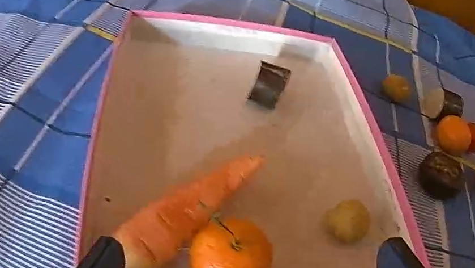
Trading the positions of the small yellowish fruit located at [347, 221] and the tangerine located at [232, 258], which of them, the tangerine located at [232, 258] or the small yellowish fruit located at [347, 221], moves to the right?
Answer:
the tangerine
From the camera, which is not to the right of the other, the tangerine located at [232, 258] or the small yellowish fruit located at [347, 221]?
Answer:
the tangerine
